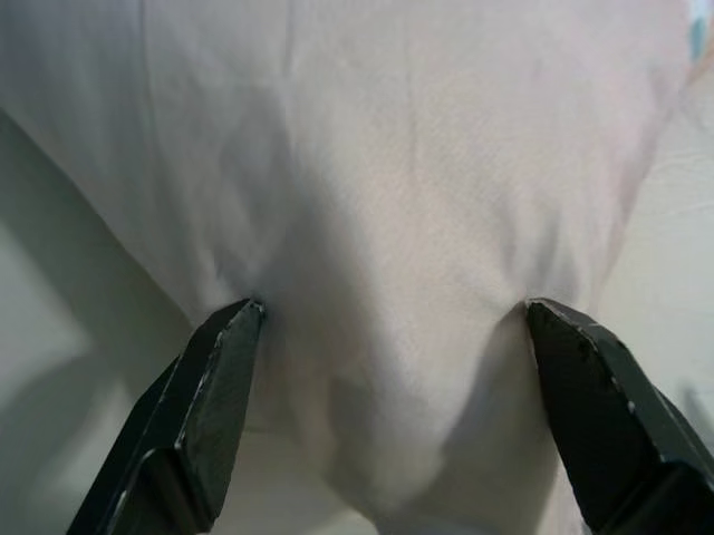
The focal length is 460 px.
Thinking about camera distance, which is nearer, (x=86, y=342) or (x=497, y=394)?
(x=497, y=394)

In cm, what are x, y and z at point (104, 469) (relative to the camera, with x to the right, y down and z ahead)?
(-3.5, 2.8, 6.3)

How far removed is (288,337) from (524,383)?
0.052 meters

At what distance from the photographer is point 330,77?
0.276 ft

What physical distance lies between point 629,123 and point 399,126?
7.7 centimetres

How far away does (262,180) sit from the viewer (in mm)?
87

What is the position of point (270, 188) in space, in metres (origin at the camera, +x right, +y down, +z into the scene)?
(-0.017, -0.015, 0.087)

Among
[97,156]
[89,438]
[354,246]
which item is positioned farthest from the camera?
[89,438]

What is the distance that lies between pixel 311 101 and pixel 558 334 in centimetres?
6.6

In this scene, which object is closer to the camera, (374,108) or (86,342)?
(374,108)

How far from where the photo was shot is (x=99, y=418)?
14.0cm

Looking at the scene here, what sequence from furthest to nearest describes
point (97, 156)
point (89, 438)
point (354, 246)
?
1. point (89, 438)
2. point (97, 156)
3. point (354, 246)

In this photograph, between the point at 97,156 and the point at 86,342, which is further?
the point at 86,342

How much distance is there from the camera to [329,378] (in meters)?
0.094

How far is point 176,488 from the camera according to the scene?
0.070 meters

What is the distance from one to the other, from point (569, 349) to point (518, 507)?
1.47 inches

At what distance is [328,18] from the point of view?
0.085m

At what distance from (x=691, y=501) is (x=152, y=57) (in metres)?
0.118

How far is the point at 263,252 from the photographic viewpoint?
9.3 cm

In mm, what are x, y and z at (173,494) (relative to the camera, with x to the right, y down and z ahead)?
(-28, 35, 70)

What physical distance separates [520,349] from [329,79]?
2.69 inches

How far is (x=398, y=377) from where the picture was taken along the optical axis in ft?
0.278

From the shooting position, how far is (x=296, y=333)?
3.84 inches
